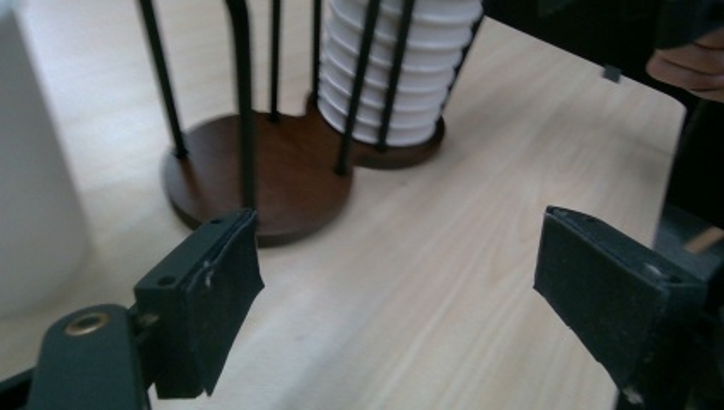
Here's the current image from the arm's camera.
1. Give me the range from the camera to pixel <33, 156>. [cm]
As far as I can tell, pixel <33, 156> is 12.9 cm from the camera.
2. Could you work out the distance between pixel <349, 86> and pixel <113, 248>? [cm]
Measured point to point, pixel <349, 86> and pixel <113, 248> are 15.3 cm apart.
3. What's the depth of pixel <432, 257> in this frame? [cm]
Pixel <432, 257> sits 20.8 cm from the camera.
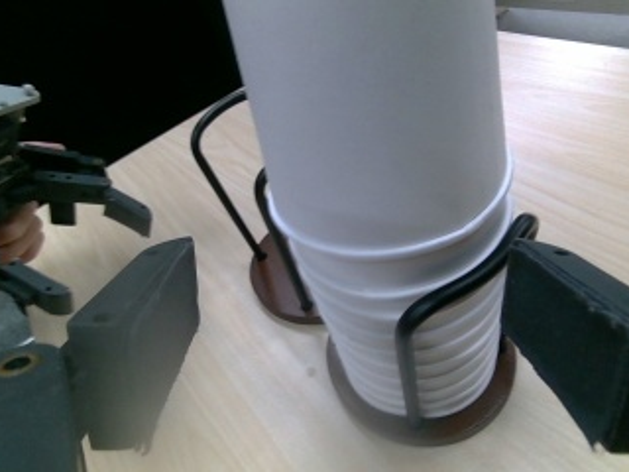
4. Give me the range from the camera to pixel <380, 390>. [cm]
As far as I can tell, pixel <380, 390> is 21.0 cm from the camera.
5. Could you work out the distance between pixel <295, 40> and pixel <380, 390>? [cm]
Measured point to point, pixel <295, 40> and pixel <380, 390> are 16.8 cm apart.
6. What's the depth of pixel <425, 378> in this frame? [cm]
Pixel <425, 378> sits 19.1 cm from the camera.
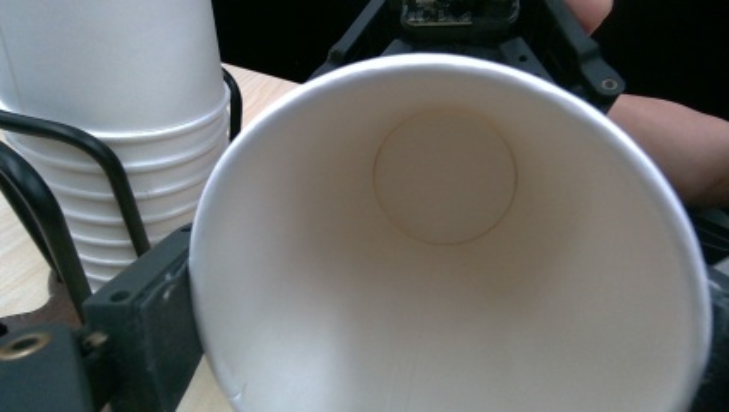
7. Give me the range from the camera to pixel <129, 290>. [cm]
As far as I can tell, pixel <129, 290> is 5.9 cm from the camera.
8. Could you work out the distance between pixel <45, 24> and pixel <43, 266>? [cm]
Measured point to point, pixel <45, 24> and pixel <43, 266> are 17.4 cm apart.
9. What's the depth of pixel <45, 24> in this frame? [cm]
Pixel <45, 24> sits 11.8 cm from the camera.
